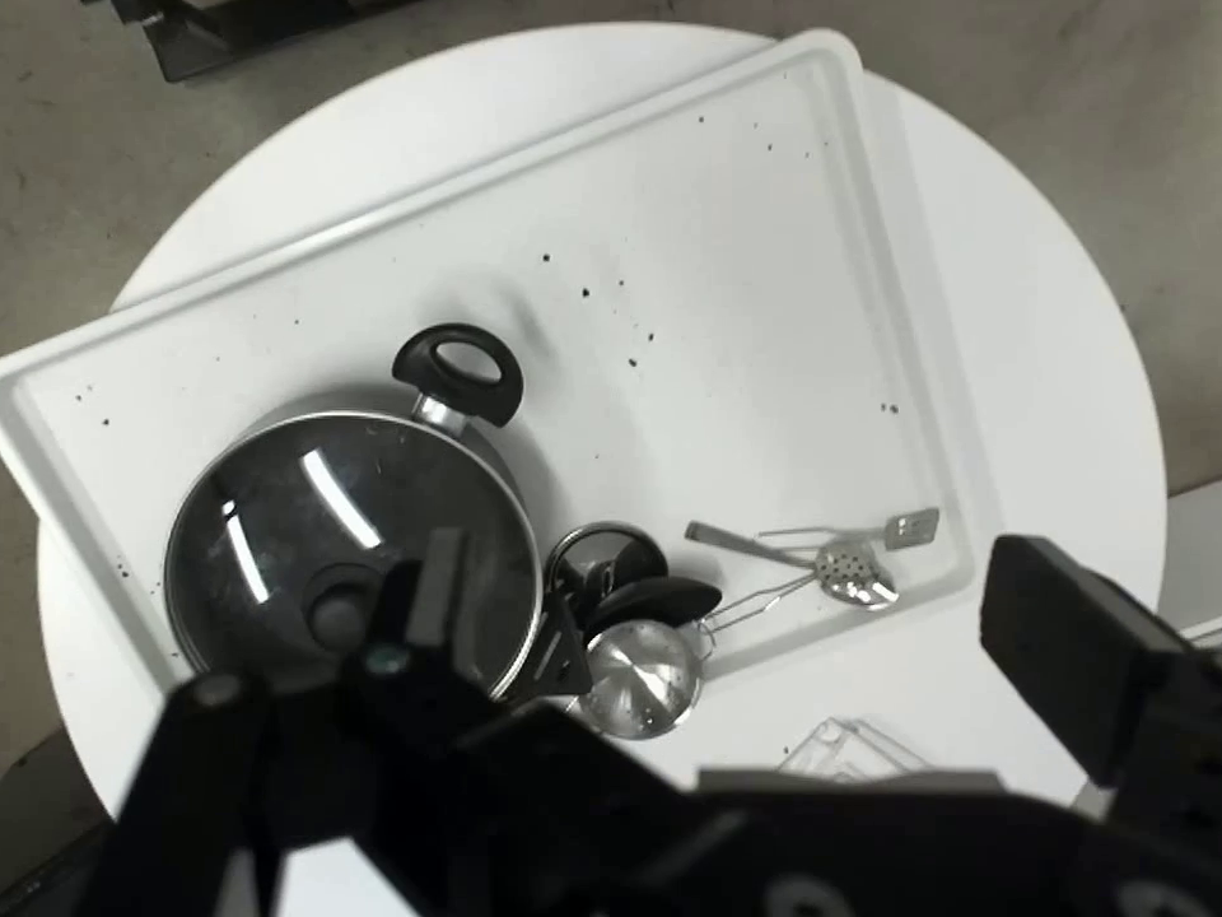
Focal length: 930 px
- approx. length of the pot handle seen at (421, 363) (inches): 3.1
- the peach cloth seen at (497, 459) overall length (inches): Not in the image
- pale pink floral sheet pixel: Not in this picture
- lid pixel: (294, 535)
